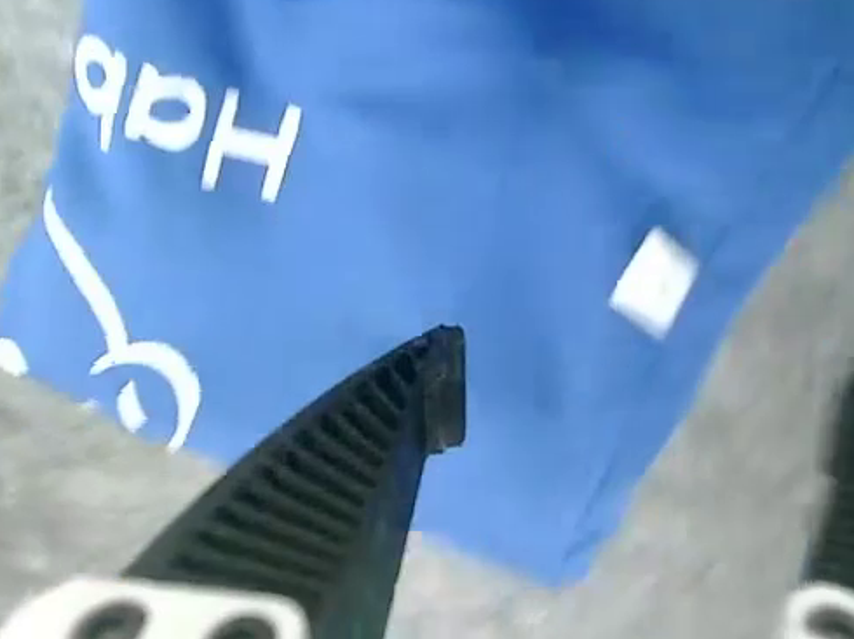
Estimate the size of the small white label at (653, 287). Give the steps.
Physical span: about 2.3 cm
Opposite edges: (632, 321), (682, 245)
Span in the image = sqrt((682 - 632)^2 + (321 - 245)^2) = 91 px
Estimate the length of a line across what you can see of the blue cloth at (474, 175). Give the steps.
Physical span: about 16.5 cm
Opposite edges: (82, 33), (757, 278)
Span in the image = sqrt((757 - 82)^2 + (278 - 33)^2) = 718 px
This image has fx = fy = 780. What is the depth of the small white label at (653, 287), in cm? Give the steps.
Depth = focal length * physical span / span in the image = 780 * 2.3 / 91 = 19.7 cm
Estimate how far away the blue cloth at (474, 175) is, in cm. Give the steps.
Depth = focal length * physical span / span in the image = 780 * 16.5 / 718 = 17.9 cm
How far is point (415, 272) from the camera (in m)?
0.192
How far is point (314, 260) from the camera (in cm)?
19.2
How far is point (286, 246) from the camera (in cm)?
19.1
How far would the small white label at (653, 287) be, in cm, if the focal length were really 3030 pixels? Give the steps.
Depth = focal length * physical span / span in the image = 3030 * 2.3 / 91 = 76.6 cm
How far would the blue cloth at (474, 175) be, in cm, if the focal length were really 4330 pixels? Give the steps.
Depth = focal length * physical span / span in the image = 4330 * 16.5 / 718 = 99.5 cm
